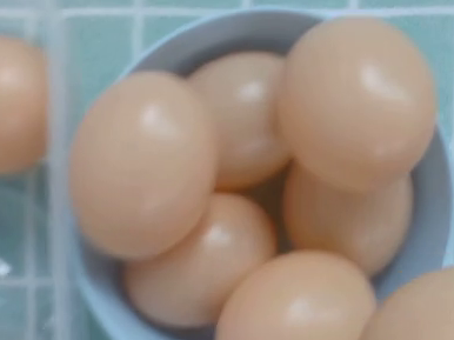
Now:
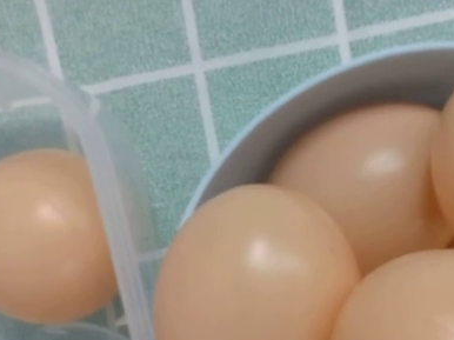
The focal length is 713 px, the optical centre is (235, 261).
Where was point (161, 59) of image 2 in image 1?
[110, 0]
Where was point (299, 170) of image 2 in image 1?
[199, 84]
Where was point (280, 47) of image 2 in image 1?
[203, 10]
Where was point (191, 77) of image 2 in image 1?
[131, 17]
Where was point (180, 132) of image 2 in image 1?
[115, 59]
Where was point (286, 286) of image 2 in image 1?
[173, 141]
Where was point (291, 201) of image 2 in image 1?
[187, 92]
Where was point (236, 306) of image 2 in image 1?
[136, 149]
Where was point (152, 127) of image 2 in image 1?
[93, 51]
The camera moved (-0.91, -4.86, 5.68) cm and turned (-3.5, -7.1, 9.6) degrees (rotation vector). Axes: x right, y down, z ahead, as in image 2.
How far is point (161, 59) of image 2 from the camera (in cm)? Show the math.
Match in image 1: (110, 0)
Lens distortion: small
Without the rotation = (110, 0) rotated by (3.5, 7.1, -9.6) degrees = (152, -28)
Parallax in y = -28 − 59 = -87 px
Pixels from centre = -28 − 261 = -289 px
Depth = (focal length × move down − pixels from centre × move ahead) ÷ parallax = (713 × (-4.86) − (-289) × 5.68) ÷ (-87) = (-3465.18 − (-1641.52)) ÷ (-87) = -1823.66 ÷ (-87) = 21.0 cm
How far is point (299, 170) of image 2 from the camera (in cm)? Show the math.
Match in image 1: (199, 84)
Lens distortion: small
Without the rotation = (199, 84) rotated by (3.5, 7.1, -9.6) degrees = (254, 39)
Parallax in y = 39 − 170 = -131 px
Pixels from centre = 39 − 261 = -222 px
Depth = (focal length × move down − pixels from centre × move ahead) ÷ parallax = (713 × (-4.86) − (-222) × 5.68) ÷ (-131) = (-3465.18 − (-1260.96)) ÷ (-131) = -2204.22 ÷ (-131) = 16.8 cm
